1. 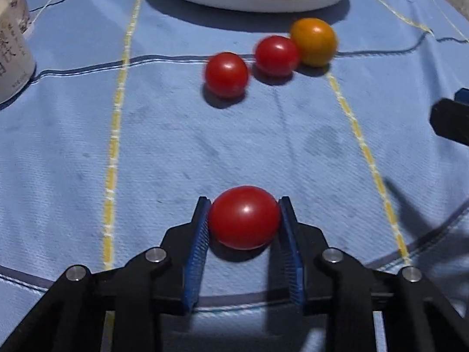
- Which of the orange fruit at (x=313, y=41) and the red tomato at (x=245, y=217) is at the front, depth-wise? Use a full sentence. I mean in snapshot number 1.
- Between the red tomato at (x=245, y=217) and the orange fruit at (x=313, y=41), the nearer to the camera turns out to be the red tomato.
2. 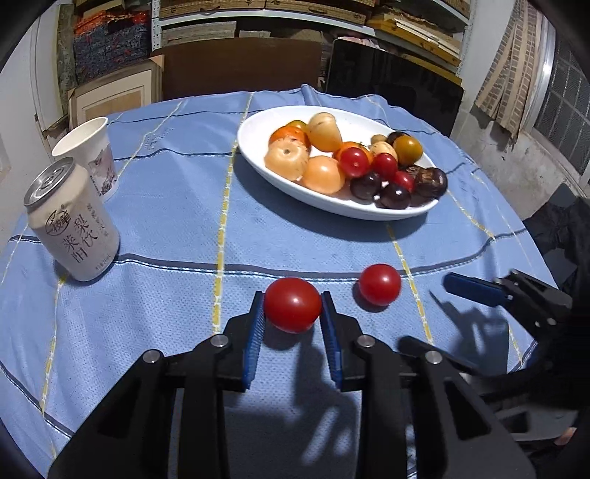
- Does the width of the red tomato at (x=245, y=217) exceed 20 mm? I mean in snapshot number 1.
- yes
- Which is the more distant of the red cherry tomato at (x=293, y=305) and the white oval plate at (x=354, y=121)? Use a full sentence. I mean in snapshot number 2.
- Of the red cherry tomato at (x=293, y=305) and the white oval plate at (x=354, y=121), the one with the larger depth is the white oval plate.
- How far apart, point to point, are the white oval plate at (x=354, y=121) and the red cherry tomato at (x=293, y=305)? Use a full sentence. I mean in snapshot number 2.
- A straight line from the white oval plate at (x=354, y=121) to the red cherry tomato at (x=293, y=305) would be 339 mm long.
